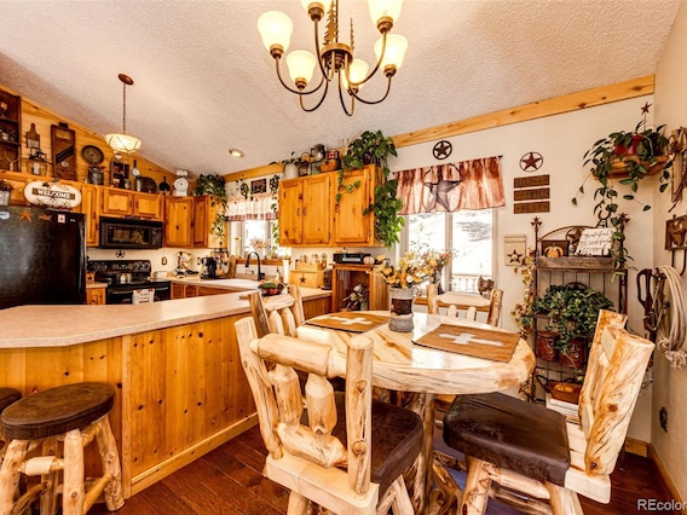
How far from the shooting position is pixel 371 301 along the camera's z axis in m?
3.19

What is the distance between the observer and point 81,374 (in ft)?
4.96

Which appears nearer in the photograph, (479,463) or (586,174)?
(479,463)

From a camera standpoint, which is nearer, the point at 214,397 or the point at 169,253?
the point at 214,397

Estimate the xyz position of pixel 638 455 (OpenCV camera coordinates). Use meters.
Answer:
(2.00, 1.35, 2.22)

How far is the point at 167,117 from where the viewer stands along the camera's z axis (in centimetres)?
360

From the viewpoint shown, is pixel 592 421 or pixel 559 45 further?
pixel 559 45

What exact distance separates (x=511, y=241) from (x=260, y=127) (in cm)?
279

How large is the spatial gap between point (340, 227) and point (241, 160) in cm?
201

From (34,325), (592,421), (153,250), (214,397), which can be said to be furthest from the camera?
(153,250)

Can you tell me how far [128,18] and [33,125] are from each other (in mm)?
2636

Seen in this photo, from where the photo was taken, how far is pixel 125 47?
103 inches

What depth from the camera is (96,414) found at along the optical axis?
1275 millimetres

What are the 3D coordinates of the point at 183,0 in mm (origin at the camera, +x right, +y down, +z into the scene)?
(-1105, -1763, 2077)

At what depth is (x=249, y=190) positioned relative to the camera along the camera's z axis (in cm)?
457

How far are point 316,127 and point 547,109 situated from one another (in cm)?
206

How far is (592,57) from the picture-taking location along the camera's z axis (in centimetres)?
215

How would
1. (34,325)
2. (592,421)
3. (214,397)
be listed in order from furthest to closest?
(214,397) > (34,325) > (592,421)

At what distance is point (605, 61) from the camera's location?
2.17 m

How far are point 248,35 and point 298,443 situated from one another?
105 inches

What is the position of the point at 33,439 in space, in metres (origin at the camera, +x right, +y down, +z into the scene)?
(-1.20, 0.70, 1.14)

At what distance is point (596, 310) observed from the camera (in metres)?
2.10

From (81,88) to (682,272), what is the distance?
5364 mm
